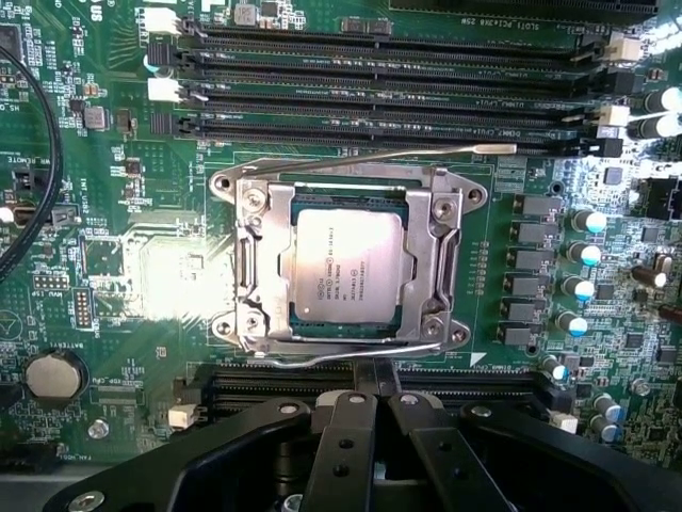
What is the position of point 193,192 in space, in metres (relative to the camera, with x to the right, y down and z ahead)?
(-0.054, -0.025, 0.153)

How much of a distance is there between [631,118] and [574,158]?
0.026 metres

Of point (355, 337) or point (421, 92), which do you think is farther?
point (355, 337)

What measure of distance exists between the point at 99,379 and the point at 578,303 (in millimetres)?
195

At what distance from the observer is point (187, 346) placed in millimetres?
166

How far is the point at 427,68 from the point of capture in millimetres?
145

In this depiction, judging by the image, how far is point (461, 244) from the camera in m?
0.161

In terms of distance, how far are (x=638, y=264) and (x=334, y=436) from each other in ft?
0.483

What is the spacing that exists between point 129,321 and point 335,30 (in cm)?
13.2

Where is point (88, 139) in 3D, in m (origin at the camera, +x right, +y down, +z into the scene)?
(-0.089, -0.043, 0.148)

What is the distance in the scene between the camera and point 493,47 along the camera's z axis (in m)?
0.143

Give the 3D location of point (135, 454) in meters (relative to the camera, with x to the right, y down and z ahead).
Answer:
(-0.086, 0.082, 0.175)

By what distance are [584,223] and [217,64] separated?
0.467 ft

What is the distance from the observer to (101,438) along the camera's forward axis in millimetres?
173

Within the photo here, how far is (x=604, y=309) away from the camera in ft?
0.555

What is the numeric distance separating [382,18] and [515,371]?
145mm

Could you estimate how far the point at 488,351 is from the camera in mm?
170

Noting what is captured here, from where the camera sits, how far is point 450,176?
0.152 m

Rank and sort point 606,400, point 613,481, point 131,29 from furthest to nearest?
point 606,400 → point 131,29 → point 613,481

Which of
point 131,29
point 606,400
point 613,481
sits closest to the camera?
point 613,481

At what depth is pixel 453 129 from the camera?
0.150 meters

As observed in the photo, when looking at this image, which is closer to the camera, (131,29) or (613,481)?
(613,481)
